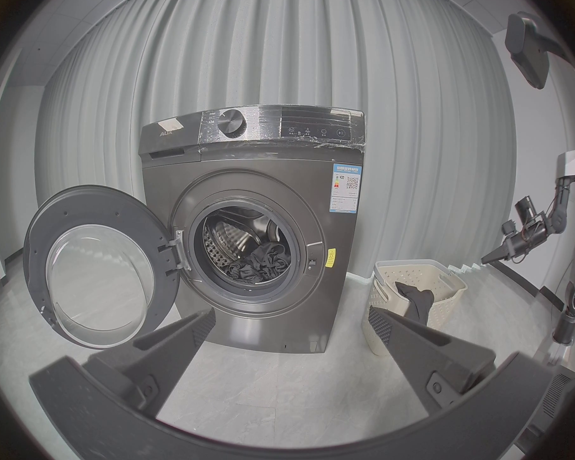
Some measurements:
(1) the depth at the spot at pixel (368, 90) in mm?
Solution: Approx. 701 mm
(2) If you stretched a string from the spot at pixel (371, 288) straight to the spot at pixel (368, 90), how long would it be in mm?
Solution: Approx. 1067 mm
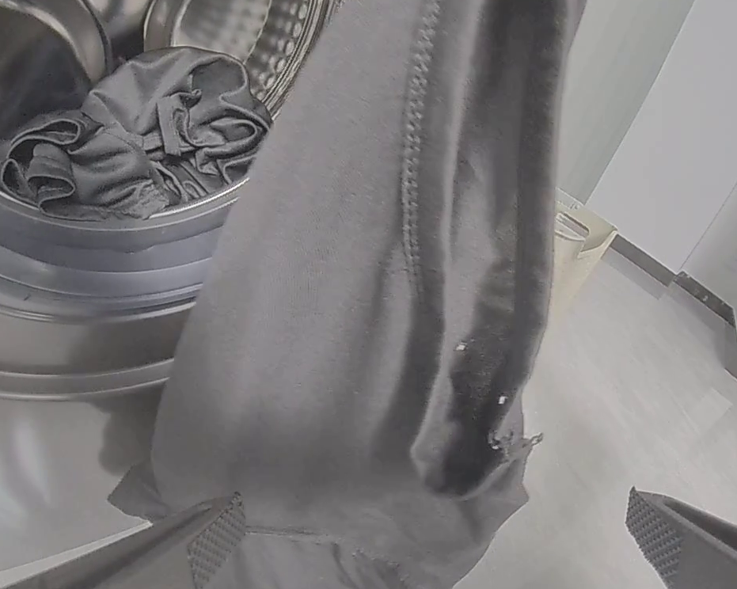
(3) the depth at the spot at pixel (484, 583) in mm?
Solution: Approx. 447 mm
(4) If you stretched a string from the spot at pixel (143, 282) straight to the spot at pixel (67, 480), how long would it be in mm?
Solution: Approx. 187 mm
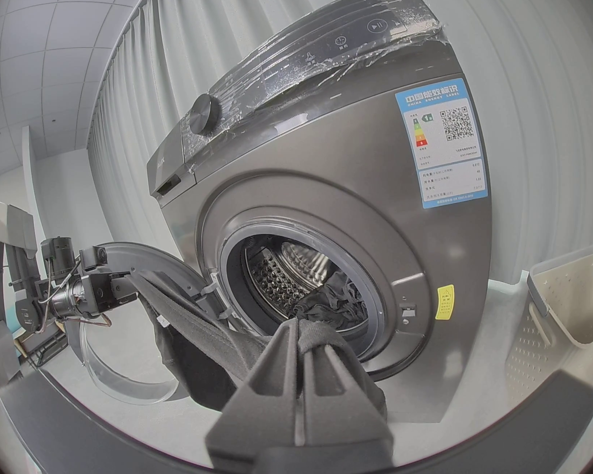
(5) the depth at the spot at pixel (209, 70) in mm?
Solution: Approx. 716 mm
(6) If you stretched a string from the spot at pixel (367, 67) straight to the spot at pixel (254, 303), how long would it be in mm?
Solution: Approx. 483 mm
